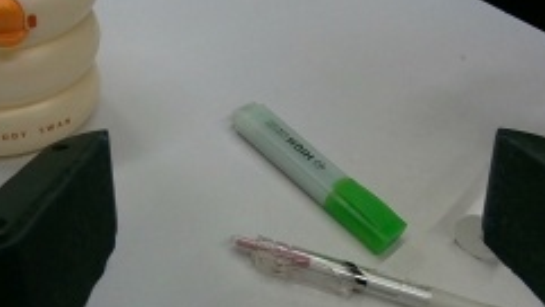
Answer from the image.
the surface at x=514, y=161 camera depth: 89 mm
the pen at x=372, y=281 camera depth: 239 mm
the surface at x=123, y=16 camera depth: 381 mm
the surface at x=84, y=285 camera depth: 83 mm
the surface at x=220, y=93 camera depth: 333 mm
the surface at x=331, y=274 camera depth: 241 mm
